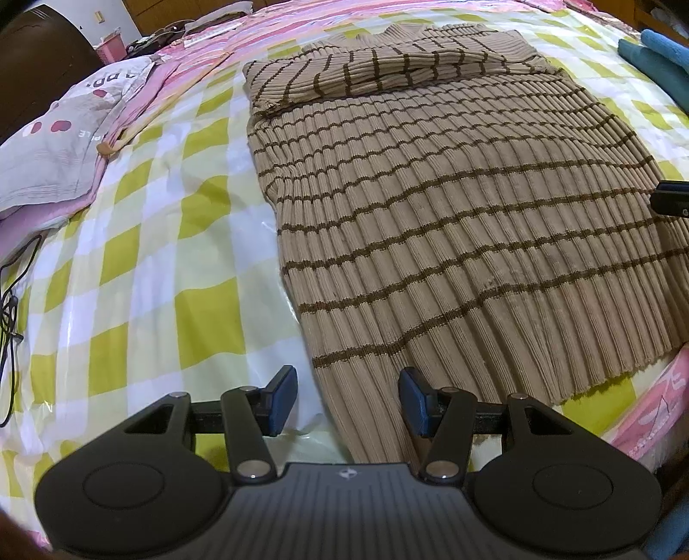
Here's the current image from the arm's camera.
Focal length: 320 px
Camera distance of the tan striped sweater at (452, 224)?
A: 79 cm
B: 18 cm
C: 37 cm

B

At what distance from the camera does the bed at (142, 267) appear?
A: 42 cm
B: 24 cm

B

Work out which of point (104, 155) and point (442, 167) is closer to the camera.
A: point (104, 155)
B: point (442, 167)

B

